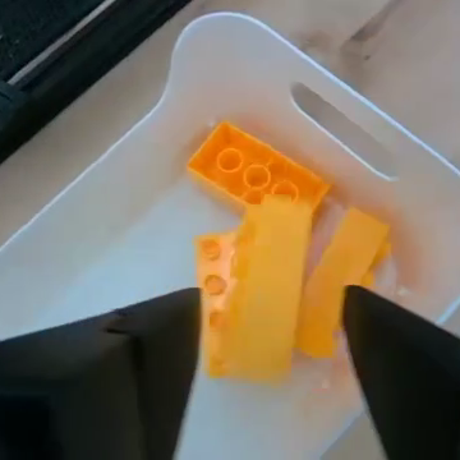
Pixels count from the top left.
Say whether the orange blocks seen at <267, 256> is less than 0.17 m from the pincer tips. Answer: Yes.
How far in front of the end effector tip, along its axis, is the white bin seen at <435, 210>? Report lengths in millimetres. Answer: 60 mm.
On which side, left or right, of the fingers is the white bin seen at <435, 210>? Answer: Right.
